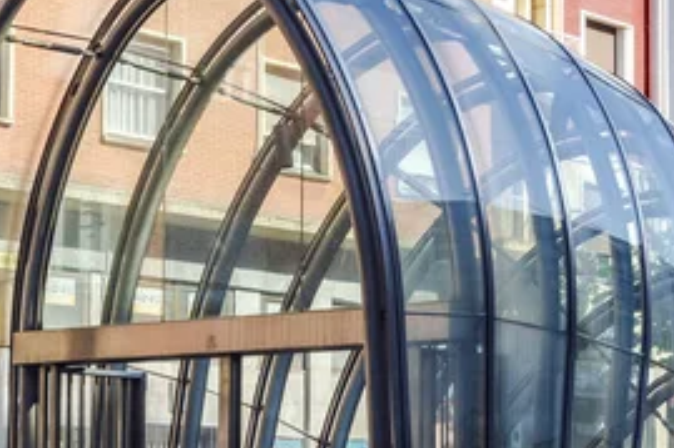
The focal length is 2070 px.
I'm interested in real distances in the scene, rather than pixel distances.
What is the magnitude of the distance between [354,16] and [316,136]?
1798 millimetres

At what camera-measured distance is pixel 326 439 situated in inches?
606

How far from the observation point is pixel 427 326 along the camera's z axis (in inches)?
435

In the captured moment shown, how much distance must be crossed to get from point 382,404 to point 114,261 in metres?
3.41

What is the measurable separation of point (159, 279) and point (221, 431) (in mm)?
1843

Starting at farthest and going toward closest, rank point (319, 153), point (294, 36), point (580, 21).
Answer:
point (580, 21) > point (319, 153) > point (294, 36)

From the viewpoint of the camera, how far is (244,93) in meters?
13.7

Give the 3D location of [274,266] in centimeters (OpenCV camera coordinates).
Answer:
(-41, 28, 1366)

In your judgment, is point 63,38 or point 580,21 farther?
point 580,21

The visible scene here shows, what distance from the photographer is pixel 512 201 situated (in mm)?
11777

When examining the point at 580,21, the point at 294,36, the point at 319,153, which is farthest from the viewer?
the point at 580,21

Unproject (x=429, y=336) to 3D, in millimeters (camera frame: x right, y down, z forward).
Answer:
(497, 604, 11060)

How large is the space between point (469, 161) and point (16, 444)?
12.3 feet

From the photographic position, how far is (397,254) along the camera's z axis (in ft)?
35.5

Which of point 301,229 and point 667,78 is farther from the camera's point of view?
point 667,78

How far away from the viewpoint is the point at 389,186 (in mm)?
10976

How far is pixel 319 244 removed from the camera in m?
13.6

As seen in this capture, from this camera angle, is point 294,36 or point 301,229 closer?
point 294,36

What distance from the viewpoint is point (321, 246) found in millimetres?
13557

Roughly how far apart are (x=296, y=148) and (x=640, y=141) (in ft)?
7.34

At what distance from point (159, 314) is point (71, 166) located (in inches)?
45.2

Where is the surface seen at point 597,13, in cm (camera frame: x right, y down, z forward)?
(483, -390, 3830)

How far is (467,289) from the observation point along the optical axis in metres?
11.3
